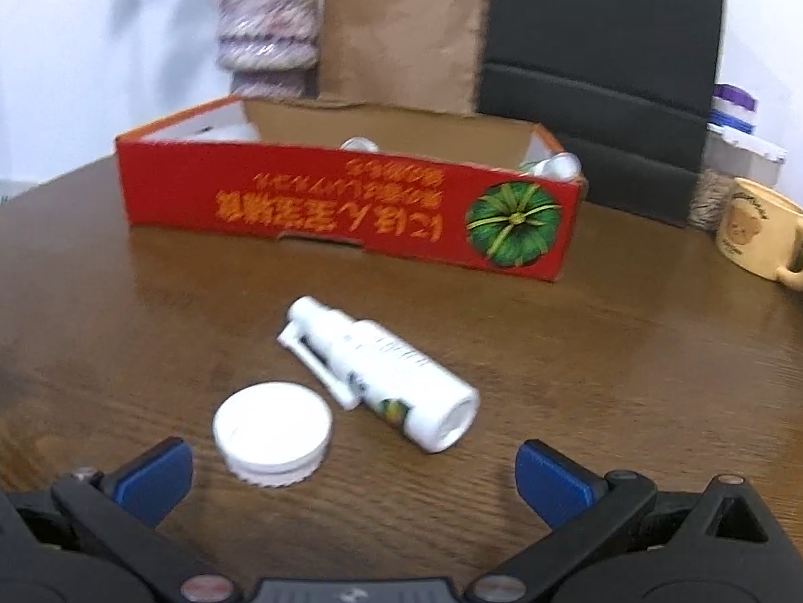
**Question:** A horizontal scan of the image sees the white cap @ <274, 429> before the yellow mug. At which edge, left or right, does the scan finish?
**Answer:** Right

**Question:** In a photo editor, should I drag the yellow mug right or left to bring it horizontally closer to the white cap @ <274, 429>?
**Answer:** Left

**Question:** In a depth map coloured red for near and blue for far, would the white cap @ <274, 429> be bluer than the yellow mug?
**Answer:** No

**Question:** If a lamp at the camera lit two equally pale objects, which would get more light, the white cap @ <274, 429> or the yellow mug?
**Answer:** The white cap

